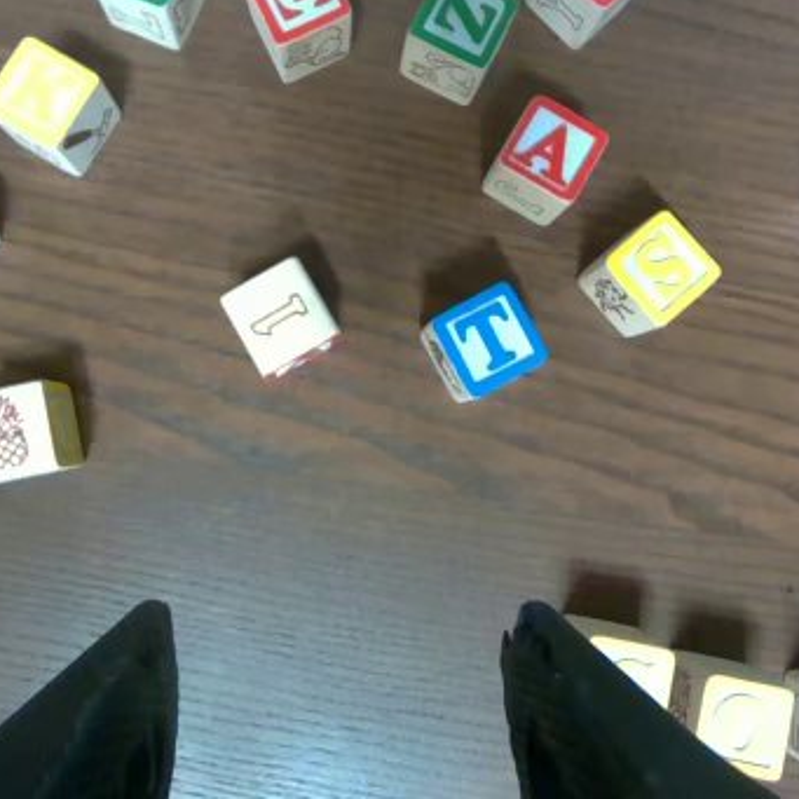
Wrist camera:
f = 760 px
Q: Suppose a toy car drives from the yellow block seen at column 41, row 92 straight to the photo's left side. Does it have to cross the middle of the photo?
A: No
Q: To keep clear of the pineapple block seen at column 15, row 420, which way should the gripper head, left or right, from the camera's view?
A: Right
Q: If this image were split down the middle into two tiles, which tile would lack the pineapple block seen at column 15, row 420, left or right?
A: Right
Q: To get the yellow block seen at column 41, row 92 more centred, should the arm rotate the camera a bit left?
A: Yes
